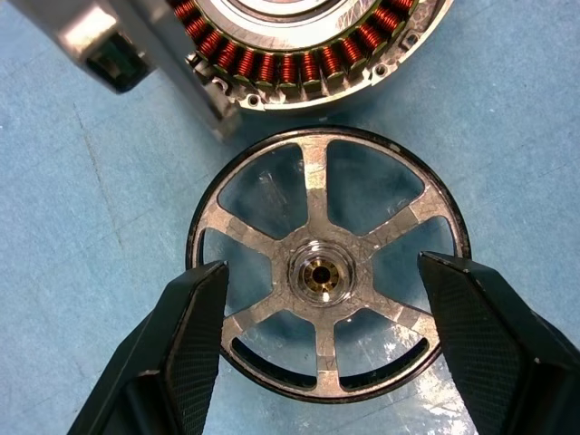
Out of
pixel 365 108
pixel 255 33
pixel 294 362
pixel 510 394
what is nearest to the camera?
pixel 510 394

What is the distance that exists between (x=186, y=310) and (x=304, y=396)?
63 millimetres

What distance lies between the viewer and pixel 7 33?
0.418ft

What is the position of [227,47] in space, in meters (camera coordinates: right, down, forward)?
(-0.017, -0.049, 0.099)

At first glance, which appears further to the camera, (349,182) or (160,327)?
(349,182)

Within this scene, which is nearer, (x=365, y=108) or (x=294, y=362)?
(x=365, y=108)

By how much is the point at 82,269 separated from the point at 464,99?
0.16m

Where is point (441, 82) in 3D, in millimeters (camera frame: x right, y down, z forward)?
(50, -46, 115)

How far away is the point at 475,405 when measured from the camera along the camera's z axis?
0.08 m

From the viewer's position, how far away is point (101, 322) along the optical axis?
146 millimetres

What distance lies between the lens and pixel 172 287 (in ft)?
0.27

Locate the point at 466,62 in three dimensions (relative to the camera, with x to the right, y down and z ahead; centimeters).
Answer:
(5.8, -5.2, 11.4)

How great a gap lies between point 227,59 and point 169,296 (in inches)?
2.62

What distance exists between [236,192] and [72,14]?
0.07 meters

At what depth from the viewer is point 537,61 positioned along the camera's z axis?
0.11 m

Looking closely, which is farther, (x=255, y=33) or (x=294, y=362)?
(x=294, y=362)

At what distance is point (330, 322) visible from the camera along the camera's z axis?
0.11 m

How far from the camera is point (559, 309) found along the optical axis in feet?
0.41

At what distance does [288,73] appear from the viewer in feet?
0.32

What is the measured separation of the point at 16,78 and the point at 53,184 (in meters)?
0.04

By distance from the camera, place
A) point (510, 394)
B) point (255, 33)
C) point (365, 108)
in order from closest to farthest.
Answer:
point (510, 394), point (255, 33), point (365, 108)

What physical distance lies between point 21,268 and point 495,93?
192mm

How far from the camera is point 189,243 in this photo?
0.12 meters
